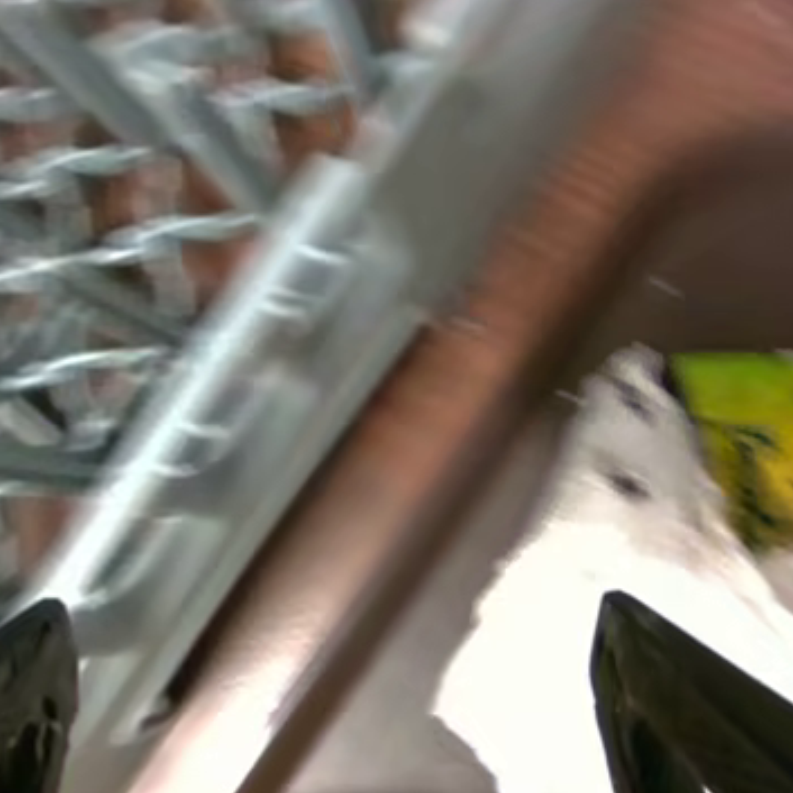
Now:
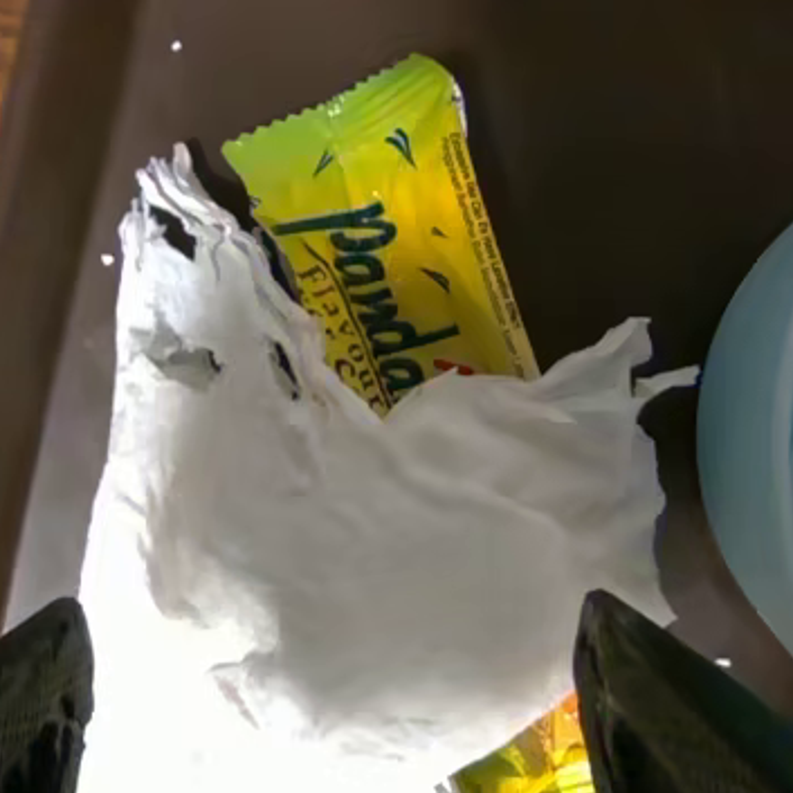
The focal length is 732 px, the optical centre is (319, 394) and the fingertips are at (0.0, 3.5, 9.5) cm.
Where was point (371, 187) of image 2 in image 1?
[778, 420]
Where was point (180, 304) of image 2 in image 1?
[628, 447]
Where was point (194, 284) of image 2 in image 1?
[641, 439]
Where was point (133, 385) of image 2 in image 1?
[571, 481]
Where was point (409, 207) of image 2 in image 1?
out of view
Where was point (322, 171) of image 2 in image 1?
[746, 401]
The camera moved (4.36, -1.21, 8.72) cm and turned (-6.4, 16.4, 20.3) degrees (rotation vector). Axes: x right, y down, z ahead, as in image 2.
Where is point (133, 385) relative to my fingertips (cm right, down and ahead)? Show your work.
Match in image 1: (571, 481)
Lens distortion: small
Without the rotation = (571, 481) rotated by (6.4, -16.4, -20.3) degrees = (355, 346)
Shift in x = 355 − 133 = 222 px
Pixels from centre = 355 − 319 = 36 px
Depth = (focal length × move right − pixels from centre × move ahead) ÷ shift = (732 × 4.36 − 36 × 8.72) ÷ 222 = (3191.52 − 313.92) ÷ 222 = 2877.6 ÷ 222 = 13.0 cm
Right of the camera = (x − centre x) × depth ÷ focal length = (133 − 319) × 13.0 ÷ 732 = -3.3 cm
Down from the camera = (y − centre y) × depth ÷ focal length = (385 − 394) × 13.0 ÷ 732 = -0.2 cm
Offset = (right, down, depth) − fingertips = (-3.3, -0.2, 13.0) − (0.0, 3.5, 9.5) = (-3.3, -3.7, 3.5) cm
Would closing now pinch that exact spot? no
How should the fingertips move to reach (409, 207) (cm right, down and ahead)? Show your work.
Match in image 1: out of view, so can't triangulate
Depth by eye ≈ 13.2 cm
Right of the camera = (x − centre x) × depth ÷ focal length = (409 − 319) × 13.2 ÷ 732 = 1.6 cm
Down from the camera = (y − centre y) × depth ÷ focal length = (207 − 394) × 13.2 ÷ 732 = -3.4 cm
Offset = (right, down, depth) − fingertips = (1.6, -3.4, 13.2) − (0.0, 3.5, 9.5) = (1.6, -6.9, 3.7) cm
Would closing now pinch that exact spot? no
